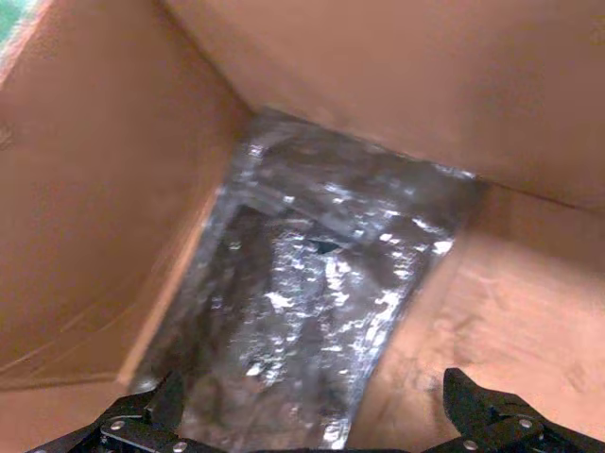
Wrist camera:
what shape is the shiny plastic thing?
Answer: it's roughly a flat rectangle.
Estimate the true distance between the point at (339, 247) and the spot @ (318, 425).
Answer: approximately 4.1 inches
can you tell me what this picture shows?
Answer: it's a view down into a brown cardboard box with a dark, shiny plastic package lying in it and two black gripper fingers at the bottom edge.
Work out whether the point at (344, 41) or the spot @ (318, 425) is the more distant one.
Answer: the spot @ (318, 425)
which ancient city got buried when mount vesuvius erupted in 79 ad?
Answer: pompeii was buried, along with nearby towns like herculaneum.
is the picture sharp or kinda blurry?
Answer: it's kinda blurry, with soft edges and not much fine detail.
